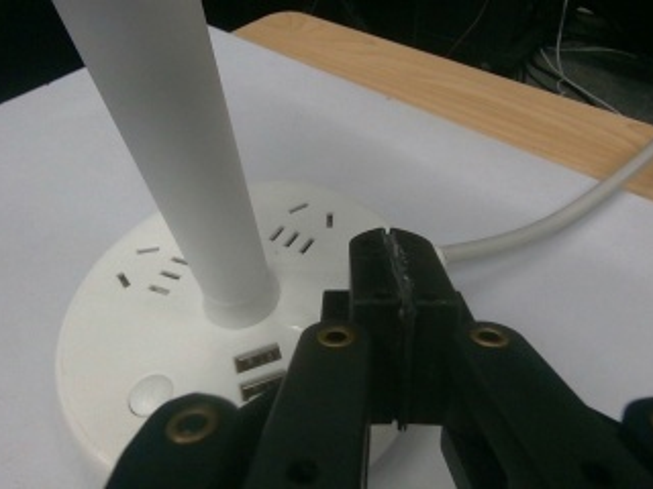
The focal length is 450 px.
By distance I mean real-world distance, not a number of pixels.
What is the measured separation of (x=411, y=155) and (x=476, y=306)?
0.097 metres

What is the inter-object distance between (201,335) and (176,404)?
0.254ft

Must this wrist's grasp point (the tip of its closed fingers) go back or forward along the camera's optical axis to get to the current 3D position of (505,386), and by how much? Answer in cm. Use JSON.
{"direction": "back", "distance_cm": 5.3}

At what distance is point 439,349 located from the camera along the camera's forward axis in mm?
75

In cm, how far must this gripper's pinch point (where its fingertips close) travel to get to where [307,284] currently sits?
3.7

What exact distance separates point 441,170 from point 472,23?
1206mm

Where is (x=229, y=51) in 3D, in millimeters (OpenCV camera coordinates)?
(-70, -141, 325)

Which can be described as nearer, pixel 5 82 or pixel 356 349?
pixel 356 349

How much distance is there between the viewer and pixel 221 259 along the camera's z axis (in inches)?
4.56

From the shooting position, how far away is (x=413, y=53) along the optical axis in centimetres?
34.7

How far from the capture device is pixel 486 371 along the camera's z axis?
63 mm

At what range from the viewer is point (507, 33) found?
1.253m

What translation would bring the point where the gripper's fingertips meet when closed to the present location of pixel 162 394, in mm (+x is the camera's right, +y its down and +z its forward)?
(-58, 35, 11)

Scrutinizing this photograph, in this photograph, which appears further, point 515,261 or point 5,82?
point 5,82

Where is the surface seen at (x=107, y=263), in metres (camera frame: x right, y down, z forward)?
(-0.076, 0.007, 0.157)

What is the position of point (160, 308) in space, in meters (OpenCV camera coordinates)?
(-0.053, 0.020, 0.143)

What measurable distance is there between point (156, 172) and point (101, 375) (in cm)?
7.0

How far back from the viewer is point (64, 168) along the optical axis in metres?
0.248

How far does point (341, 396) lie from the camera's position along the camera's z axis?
0.191 ft

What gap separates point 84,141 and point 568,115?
29.9 cm

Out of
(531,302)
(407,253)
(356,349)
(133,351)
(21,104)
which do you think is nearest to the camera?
(356,349)

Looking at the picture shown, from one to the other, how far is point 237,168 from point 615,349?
5.57 inches

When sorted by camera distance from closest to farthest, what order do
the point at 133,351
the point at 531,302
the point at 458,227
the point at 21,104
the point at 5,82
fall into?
the point at 133,351
the point at 531,302
the point at 458,227
the point at 21,104
the point at 5,82

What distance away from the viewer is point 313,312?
0.444ft

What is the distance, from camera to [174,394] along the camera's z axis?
123 mm

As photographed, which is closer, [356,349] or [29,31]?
[356,349]

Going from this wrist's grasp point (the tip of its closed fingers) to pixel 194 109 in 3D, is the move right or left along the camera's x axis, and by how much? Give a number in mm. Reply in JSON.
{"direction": "left", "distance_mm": 38}
